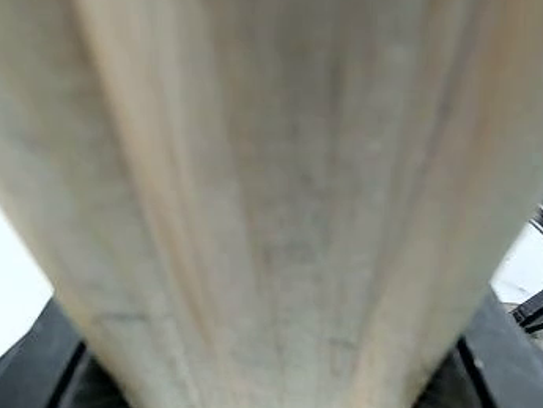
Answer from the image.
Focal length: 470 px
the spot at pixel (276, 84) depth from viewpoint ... 0.034 m
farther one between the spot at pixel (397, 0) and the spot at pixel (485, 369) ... The spot at pixel (485, 369)
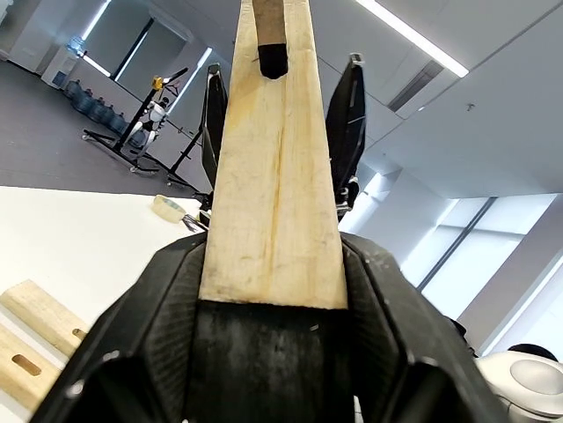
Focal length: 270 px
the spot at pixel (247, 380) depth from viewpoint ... 0.066 m
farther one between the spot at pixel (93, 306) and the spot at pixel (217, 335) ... The spot at pixel (93, 306)
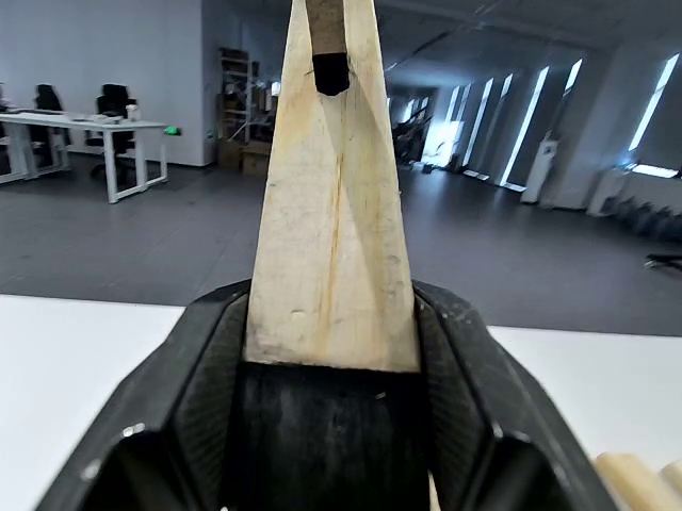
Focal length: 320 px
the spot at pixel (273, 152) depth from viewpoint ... 0.094 m
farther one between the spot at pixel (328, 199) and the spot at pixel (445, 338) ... The spot at pixel (328, 199)
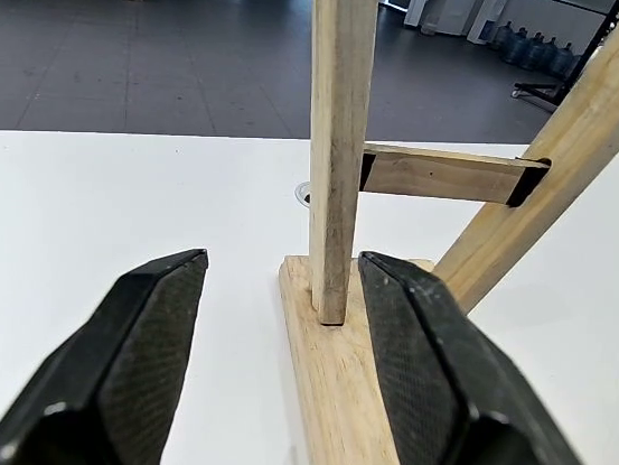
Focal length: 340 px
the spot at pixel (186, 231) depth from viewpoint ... 0.298 m
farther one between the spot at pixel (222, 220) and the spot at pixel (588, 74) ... The spot at pixel (222, 220)
